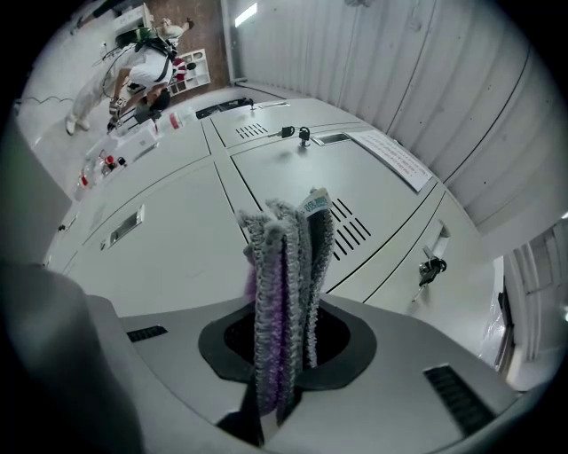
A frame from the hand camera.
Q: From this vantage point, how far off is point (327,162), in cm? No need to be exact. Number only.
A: 22
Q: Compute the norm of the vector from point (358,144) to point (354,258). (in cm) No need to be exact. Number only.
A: 27
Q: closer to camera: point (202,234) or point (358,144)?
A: point (202,234)
